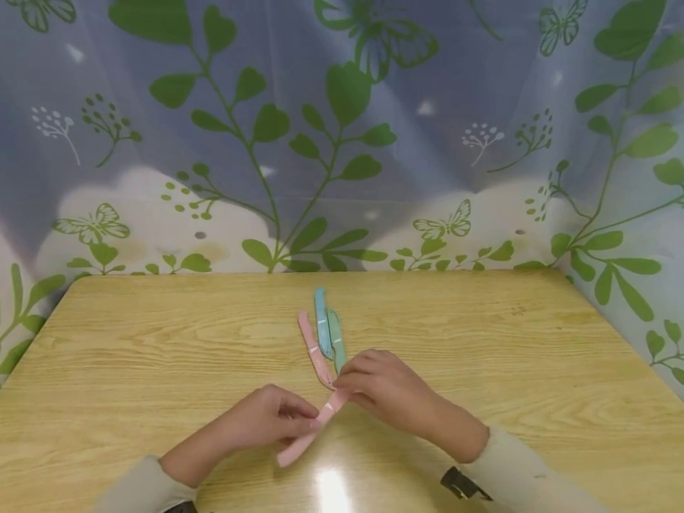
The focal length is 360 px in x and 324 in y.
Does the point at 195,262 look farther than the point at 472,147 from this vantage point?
Yes

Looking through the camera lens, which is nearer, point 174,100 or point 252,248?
point 174,100

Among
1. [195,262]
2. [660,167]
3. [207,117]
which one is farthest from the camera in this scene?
[195,262]

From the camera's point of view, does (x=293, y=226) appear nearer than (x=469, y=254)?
Yes

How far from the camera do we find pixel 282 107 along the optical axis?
46.6cm

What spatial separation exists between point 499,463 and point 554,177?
19.87 inches

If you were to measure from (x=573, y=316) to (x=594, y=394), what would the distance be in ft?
0.59

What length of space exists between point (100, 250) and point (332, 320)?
1.452ft

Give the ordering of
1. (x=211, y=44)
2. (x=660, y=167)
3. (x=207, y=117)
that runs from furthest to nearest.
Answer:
(x=660, y=167)
(x=207, y=117)
(x=211, y=44)

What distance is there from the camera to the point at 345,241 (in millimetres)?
673

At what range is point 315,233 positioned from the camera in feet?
2.12

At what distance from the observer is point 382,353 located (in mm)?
445

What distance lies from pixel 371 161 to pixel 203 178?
0.820 ft

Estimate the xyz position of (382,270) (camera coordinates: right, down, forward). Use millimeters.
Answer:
(84, 32, 747)

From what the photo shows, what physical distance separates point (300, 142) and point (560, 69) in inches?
14.19

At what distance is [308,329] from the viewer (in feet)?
1.99

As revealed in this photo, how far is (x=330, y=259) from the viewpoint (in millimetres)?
703

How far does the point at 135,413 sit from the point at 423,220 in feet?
1.78

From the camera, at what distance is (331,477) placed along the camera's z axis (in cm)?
43.2

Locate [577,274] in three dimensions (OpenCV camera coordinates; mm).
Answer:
(490, 41, 755)

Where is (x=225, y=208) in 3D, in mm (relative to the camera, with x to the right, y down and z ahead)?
(-190, -87, 582)

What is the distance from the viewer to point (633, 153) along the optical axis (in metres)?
0.54

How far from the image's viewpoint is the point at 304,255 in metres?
0.69
